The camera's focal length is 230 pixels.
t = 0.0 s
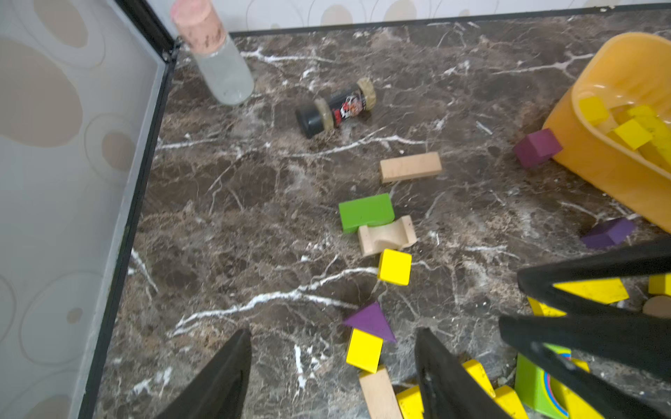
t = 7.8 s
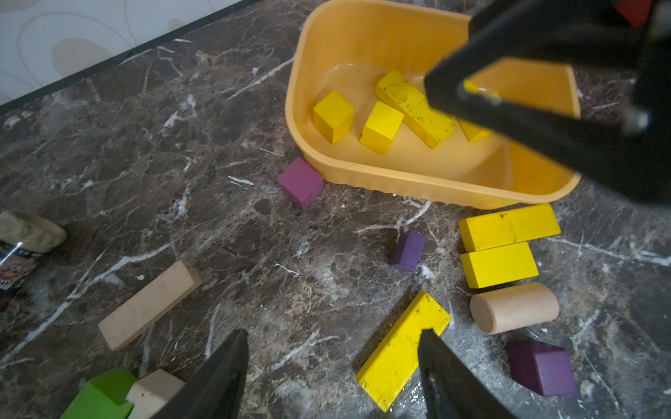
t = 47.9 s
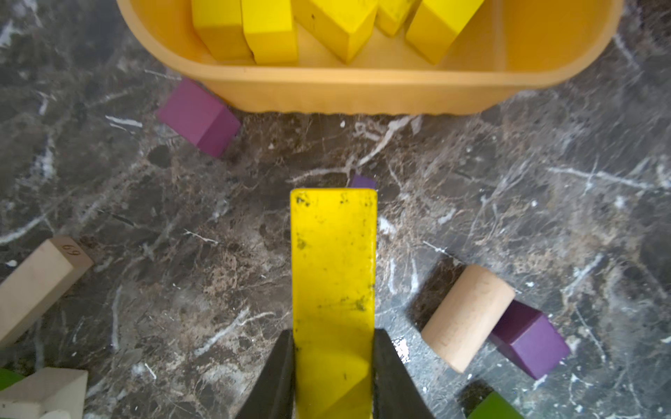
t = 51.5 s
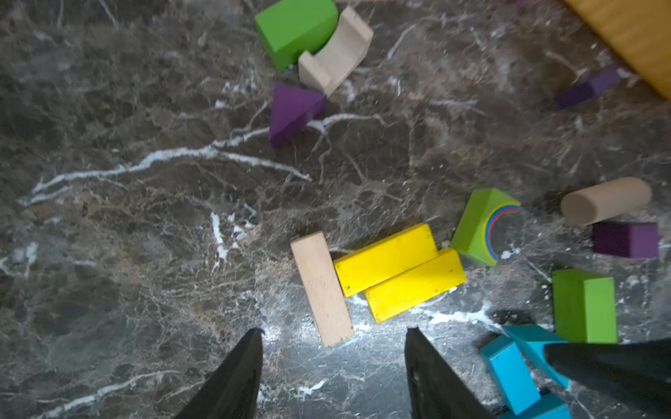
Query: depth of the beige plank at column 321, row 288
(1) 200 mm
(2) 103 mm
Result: (1)
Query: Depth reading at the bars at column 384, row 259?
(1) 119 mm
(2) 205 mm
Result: (2)
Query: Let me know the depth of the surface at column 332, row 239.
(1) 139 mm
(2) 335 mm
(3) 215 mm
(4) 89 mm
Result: (3)
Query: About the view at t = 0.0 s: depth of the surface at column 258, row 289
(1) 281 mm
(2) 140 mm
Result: (1)
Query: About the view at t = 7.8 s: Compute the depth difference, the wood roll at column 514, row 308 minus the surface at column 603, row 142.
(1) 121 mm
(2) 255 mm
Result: (1)
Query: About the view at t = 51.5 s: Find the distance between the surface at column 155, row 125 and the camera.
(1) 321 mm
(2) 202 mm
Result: (2)
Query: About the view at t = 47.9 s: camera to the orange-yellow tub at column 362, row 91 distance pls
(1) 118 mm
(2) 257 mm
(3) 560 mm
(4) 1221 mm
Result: (1)
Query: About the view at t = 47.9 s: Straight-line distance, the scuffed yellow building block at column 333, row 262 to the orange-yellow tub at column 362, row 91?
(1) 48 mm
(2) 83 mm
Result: (2)
